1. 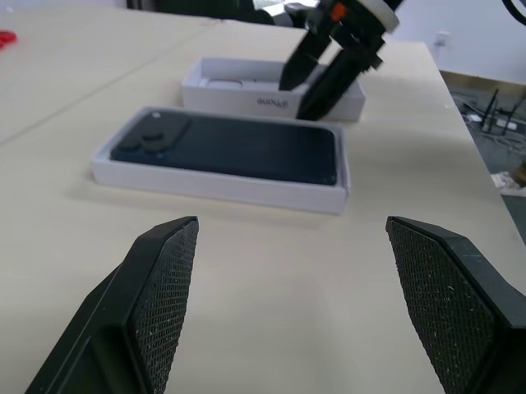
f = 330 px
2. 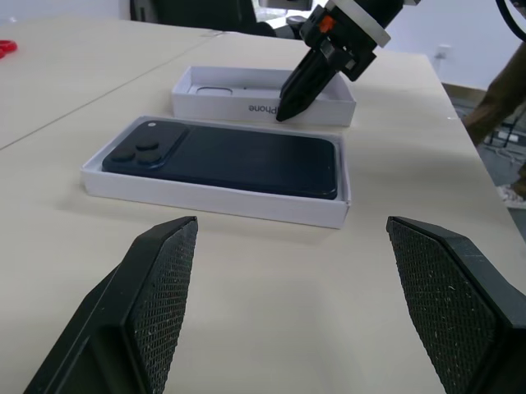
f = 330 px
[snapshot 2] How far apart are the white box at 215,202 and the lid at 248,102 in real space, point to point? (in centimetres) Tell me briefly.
Straight line: 14.4 cm.
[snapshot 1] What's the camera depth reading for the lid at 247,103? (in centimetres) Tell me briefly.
31.8 cm.
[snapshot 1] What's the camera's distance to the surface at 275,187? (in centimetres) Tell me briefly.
Around 20.9 cm.
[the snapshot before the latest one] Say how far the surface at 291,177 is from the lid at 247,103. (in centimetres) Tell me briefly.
Straight line: 14.1 cm.
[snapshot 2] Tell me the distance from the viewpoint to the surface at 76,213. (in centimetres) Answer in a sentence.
It's roughly 20.6 cm from the lens.
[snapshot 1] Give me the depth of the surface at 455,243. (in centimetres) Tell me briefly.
7.3 cm or so.
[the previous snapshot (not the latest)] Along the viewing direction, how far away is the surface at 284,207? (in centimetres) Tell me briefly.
Roughly 21.6 cm.
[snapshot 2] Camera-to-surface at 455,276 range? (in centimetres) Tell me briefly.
Roughly 6.8 cm from the viewpoint.
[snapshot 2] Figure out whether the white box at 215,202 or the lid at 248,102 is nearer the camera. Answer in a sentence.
The white box is nearer the lens.
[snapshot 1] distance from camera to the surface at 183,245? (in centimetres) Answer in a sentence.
It's roughly 9.0 cm from the lens.
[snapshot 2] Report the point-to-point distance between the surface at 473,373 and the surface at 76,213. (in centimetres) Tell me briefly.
Somewhere around 21.8 cm.
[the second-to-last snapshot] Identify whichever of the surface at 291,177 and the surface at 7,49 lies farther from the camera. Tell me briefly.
The surface at 7,49.
